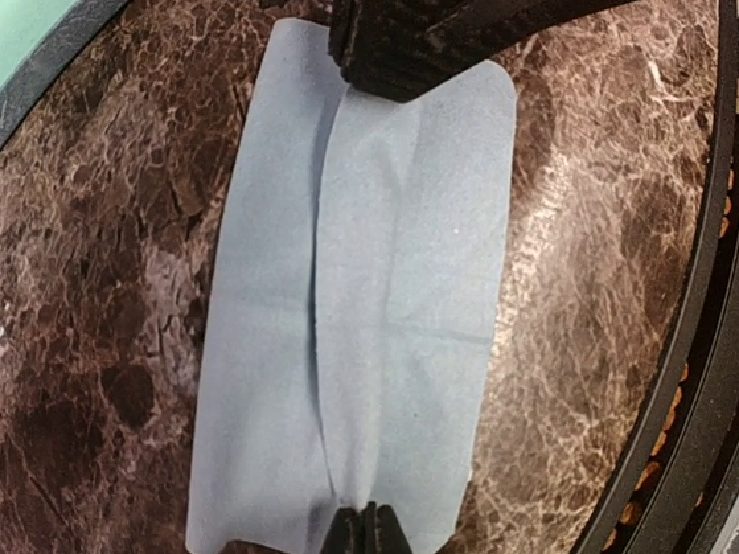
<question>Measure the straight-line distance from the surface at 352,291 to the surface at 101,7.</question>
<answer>11.1 centimetres</answer>
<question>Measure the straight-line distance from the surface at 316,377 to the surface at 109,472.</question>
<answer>6.5 centimetres</answer>
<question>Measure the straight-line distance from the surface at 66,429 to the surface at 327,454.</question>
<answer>7.4 centimetres</answer>
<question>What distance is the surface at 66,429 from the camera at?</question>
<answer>10.1 centimetres</answer>
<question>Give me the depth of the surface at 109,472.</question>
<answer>10.1 centimetres</answer>
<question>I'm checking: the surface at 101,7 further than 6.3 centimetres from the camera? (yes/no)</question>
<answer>yes</answer>
